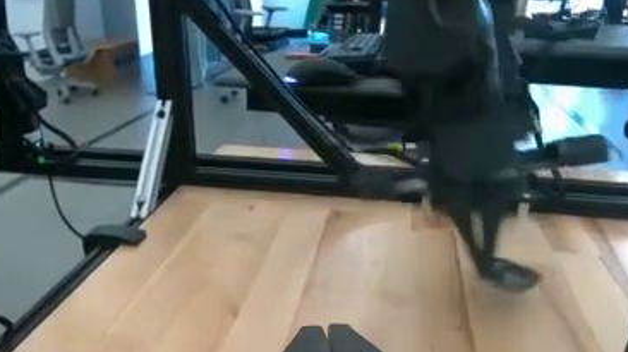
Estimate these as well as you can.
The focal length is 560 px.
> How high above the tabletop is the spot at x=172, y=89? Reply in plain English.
Measured up from the tabletop, the spot at x=172, y=89 is at 0.114 m.
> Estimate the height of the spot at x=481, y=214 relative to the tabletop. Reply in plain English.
Measured up from the tabletop, the spot at x=481, y=214 is at 0.078 m.
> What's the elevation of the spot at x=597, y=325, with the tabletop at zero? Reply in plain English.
Relative to the tabletop, the height of the spot at x=597, y=325 is 0.000 m.
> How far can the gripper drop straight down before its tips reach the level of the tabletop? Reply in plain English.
The fingertips are 0.189 m off the tabletop.
